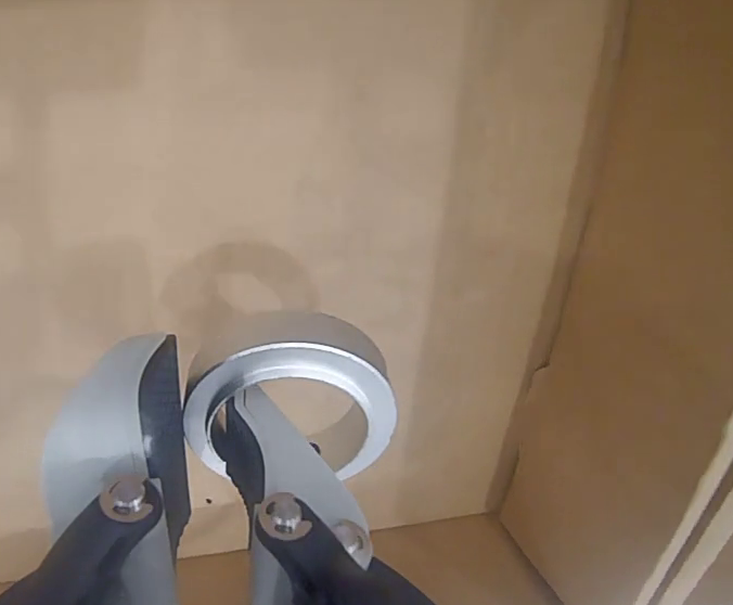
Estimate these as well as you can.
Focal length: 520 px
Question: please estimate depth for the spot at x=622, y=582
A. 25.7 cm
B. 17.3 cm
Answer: B

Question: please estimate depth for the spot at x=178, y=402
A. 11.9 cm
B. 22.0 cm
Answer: A

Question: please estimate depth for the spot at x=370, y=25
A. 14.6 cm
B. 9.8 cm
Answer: A

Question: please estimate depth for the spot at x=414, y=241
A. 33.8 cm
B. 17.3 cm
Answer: B

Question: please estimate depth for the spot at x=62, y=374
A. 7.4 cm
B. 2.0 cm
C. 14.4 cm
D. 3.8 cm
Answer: C

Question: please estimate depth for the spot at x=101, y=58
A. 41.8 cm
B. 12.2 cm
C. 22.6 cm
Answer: B

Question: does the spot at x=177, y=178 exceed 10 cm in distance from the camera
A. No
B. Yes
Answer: B

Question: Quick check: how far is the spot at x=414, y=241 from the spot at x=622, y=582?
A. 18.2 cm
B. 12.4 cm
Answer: B

